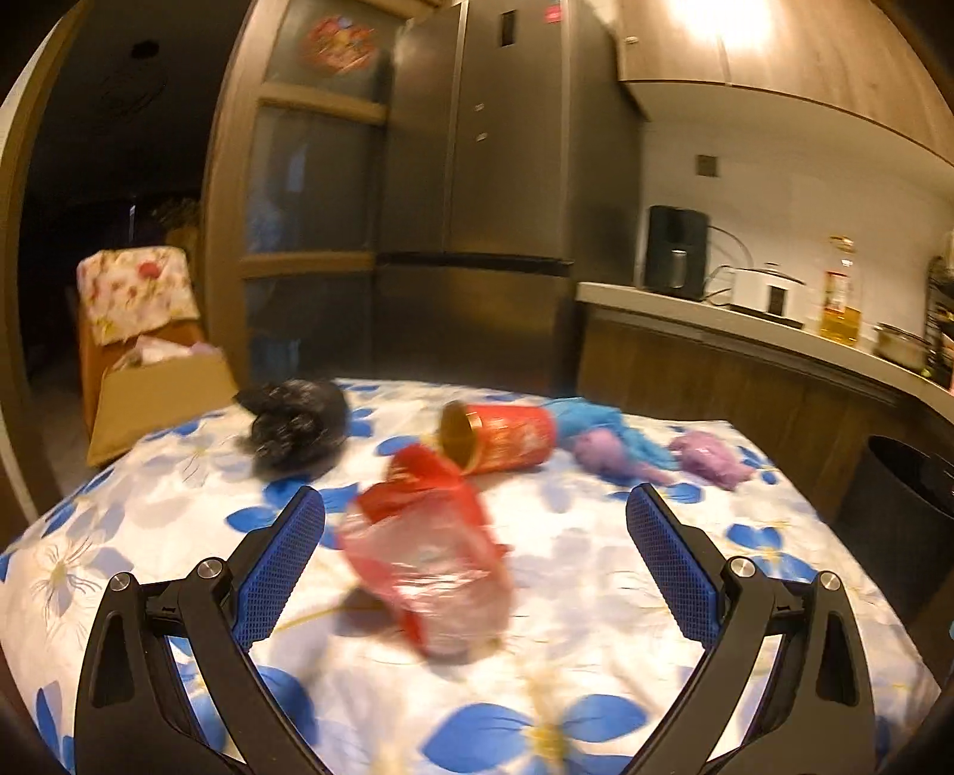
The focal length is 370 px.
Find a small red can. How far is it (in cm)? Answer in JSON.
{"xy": [485, 437], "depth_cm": 26.6}
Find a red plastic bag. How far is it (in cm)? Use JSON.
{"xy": [418, 545], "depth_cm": 14.1}
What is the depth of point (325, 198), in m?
1.096
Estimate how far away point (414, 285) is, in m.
1.134
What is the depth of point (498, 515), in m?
0.257
